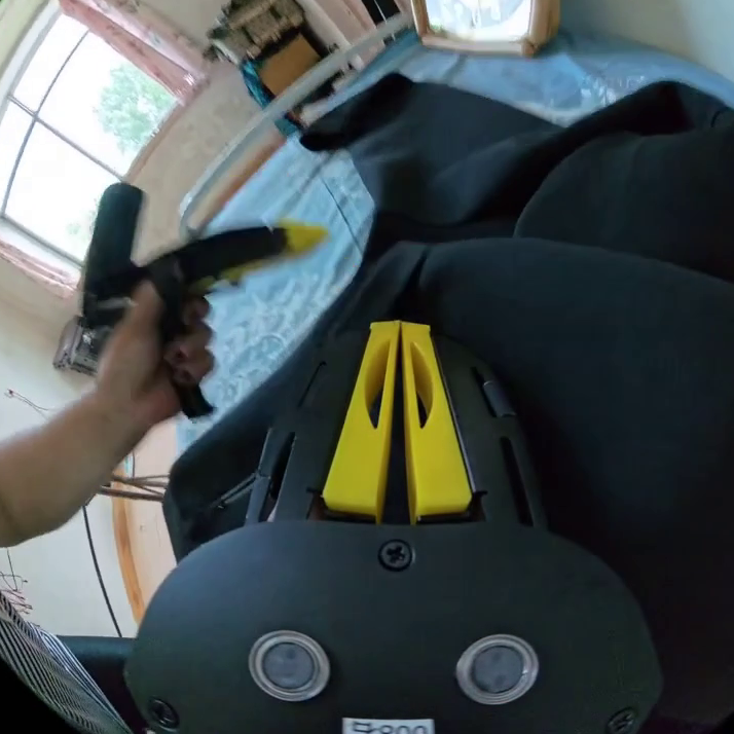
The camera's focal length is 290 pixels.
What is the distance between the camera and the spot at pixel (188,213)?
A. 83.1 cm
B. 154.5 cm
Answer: A
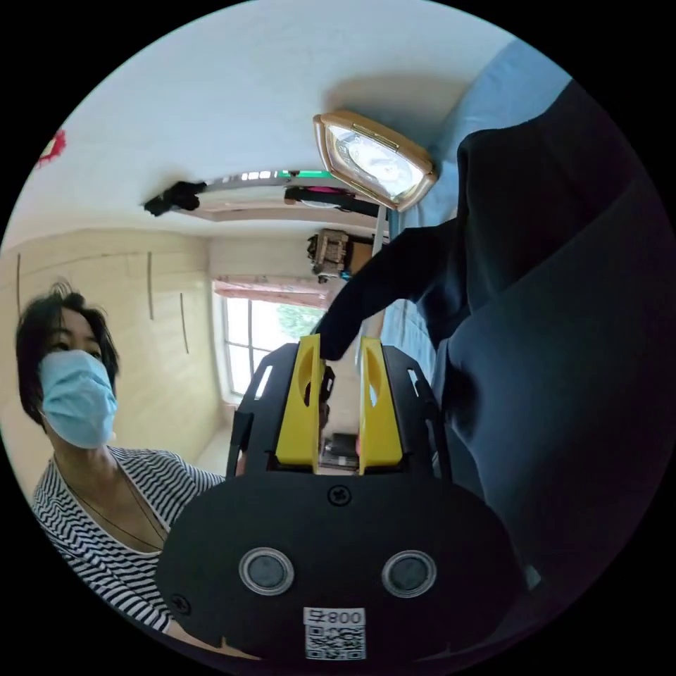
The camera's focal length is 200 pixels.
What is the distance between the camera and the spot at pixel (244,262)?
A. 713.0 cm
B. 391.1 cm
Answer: B
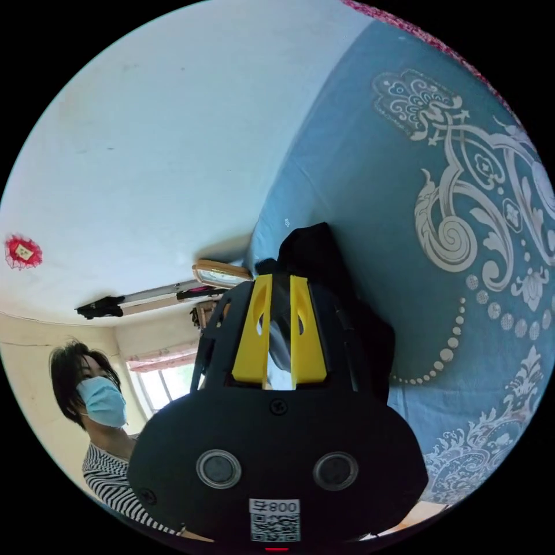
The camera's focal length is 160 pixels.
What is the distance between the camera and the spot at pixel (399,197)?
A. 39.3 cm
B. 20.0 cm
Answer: B
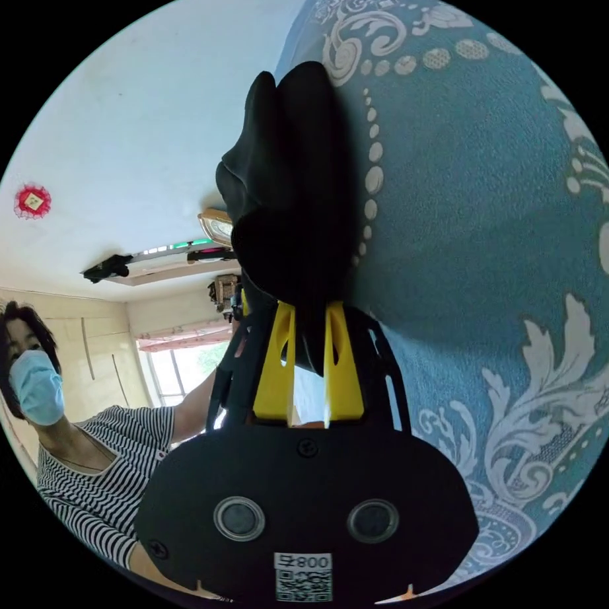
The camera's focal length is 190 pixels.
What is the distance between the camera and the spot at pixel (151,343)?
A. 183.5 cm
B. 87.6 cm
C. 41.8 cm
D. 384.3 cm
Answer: D
